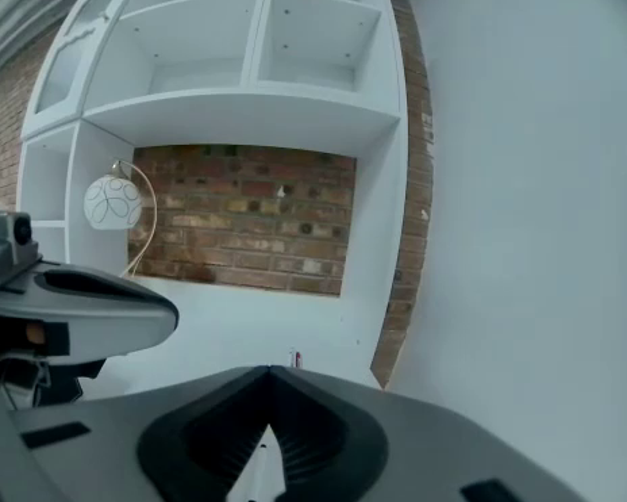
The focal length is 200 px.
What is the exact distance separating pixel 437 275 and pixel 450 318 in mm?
150

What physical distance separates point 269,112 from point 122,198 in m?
0.35

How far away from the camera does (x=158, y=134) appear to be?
41.2 centimetres

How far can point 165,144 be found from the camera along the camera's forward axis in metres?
0.48

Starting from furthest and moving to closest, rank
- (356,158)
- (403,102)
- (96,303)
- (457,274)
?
1. (356,158)
2. (457,274)
3. (403,102)
4. (96,303)

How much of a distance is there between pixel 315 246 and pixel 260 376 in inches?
22.71

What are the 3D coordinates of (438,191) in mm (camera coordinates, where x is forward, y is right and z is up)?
(678, 443, 210)

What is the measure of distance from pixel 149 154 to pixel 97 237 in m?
0.35

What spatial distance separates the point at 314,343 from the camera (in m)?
0.47

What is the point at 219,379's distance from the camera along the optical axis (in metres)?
0.08

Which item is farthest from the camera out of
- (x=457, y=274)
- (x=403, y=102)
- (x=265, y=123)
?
(x=457, y=274)

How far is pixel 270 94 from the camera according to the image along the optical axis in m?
0.31

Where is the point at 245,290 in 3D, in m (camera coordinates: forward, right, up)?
(0.566, -0.199, -0.115)

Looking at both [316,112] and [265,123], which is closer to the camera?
[316,112]

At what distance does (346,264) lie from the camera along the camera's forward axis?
0.61 m

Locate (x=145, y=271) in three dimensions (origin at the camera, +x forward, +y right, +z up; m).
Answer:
(0.569, -0.593, -0.065)

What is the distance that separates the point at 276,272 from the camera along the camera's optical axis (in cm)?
64.9

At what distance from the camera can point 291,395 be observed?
81 mm

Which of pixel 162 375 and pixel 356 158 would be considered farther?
pixel 356 158

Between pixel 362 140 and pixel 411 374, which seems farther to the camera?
pixel 411 374

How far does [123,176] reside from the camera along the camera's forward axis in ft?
1.04

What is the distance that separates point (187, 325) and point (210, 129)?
50.4 cm

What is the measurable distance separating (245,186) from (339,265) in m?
0.40
